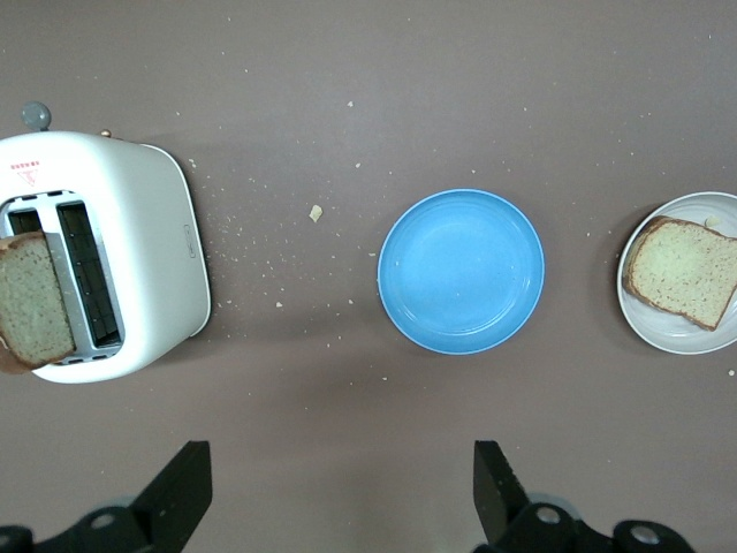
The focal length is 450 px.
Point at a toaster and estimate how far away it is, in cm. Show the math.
Pixel: (108, 201)
Edges: (75, 132), (132, 371)
Span in the image = sqrt((132 - 75)**2 + (371 - 132)**2) = 246 px
Physical span ~ 21.1 cm
Distance from the camera = focal length * physical span / span in the image = 450 * 21.1 / 246 = 38.6 cm
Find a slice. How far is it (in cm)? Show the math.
Pixel: (679, 264)
Edges: (665, 310), (702, 226)
Span in the image = sqrt((702 - 665)**2 + (310 - 226)**2) = 92 px
Physical span ~ 10.8 cm
Distance from the camera = focal length * physical span / span in the image = 450 * 10.8 / 92 = 52.8 cm
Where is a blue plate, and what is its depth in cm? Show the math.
Pixel: (462, 264)
Edges: (378, 271), (544, 271)
Span in the image = 544 - 378 = 166 px
Physical span ~ 19.8 cm
Distance from the camera = focal length * physical span / span in the image = 450 * 19.8 / 166 = 53.7 cm
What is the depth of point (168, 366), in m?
0.569
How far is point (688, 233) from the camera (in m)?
0.526
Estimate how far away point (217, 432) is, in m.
0.586
